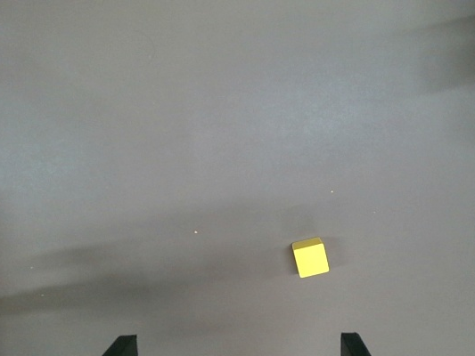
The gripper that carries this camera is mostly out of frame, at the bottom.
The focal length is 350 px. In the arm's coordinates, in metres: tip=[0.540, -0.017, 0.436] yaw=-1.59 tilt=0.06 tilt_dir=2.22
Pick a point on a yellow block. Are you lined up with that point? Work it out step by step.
Yellow block: at (310, 257)
Where the gripper would land: (266, 210)
Error right in the image ≈ 0.071 m
Error up in the image ≈ -0.072 m
Image right, in the arm's axes = (cos(yaw), sin(yaw)) = (cos(-1.59), sin(-1.59)) = (-0.019, -1.000)
Image up, in the arm's axes = (-sin(yaw), cos(yaw)) = (1.000, -0.019)
Move = error right × image right + error up × image up = 0.071 × (-0.019, -1.000) + (-0.072) × (1.000, -0.019) = (-0.073, -0.070) m
Target = tip + move = (0.540, -0.017) + (-0.073, -0.070) = (0.467, -0.087) m
Length of the move = √((-0.073)² + (-0.070)²) = 0.101 m
Lined up (within 0.02 m)? 0.101 ≥ 0.02, so no
